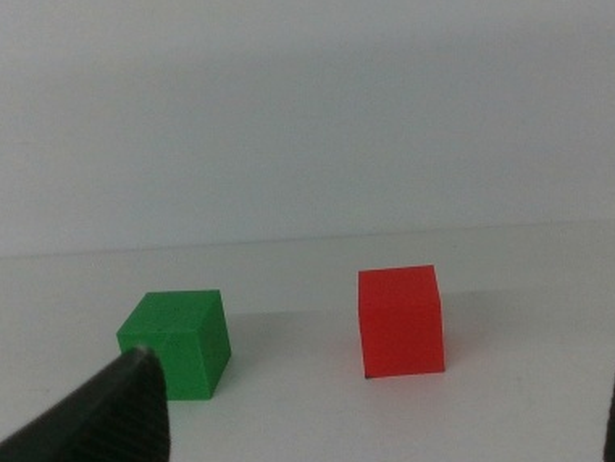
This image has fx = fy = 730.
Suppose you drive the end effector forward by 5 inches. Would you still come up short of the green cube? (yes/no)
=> yes
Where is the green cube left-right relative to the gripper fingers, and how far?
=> 4.4 inches to the left
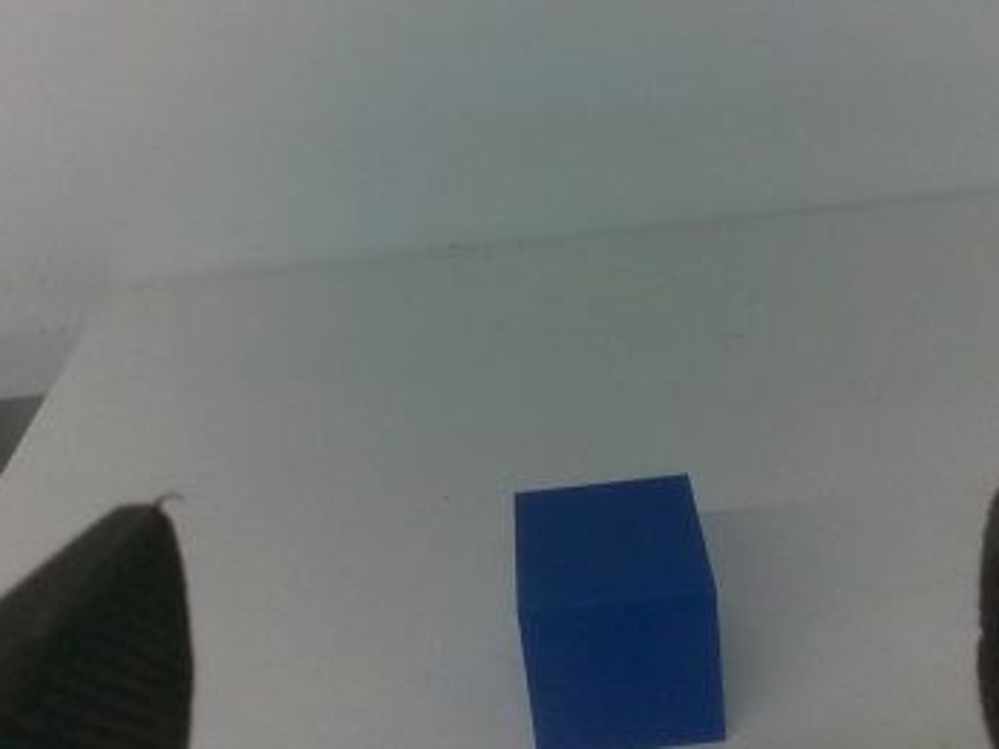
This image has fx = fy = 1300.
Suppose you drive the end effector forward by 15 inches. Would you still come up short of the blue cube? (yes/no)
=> no
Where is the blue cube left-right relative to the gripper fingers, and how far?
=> 0.5 inches to the right
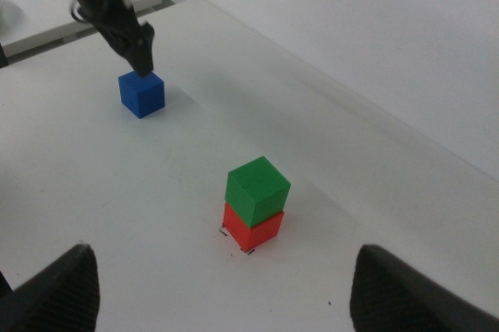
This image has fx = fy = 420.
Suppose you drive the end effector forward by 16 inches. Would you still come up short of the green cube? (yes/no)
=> no
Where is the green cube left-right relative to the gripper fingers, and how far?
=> 2.0 inches to the right
